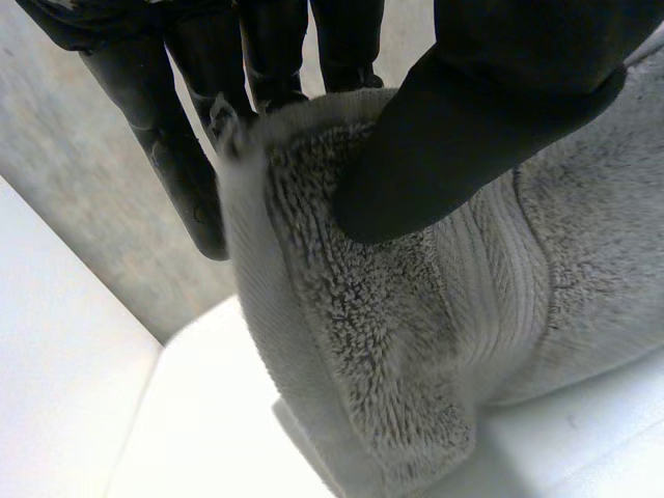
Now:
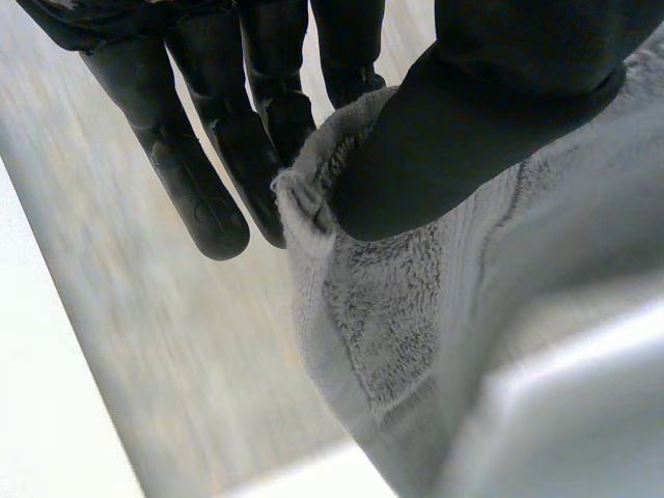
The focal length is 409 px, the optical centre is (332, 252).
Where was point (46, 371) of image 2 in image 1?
[16, 239]
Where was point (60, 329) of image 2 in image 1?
[15, 204]
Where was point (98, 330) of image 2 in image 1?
[50, 200]
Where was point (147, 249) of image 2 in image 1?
[68, 117]
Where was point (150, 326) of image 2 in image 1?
[97, 189]
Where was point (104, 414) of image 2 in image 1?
[82, 268]
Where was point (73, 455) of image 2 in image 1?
[66, 298]
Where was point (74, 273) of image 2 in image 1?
[6, 152]
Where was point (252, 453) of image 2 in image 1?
[217, 277]
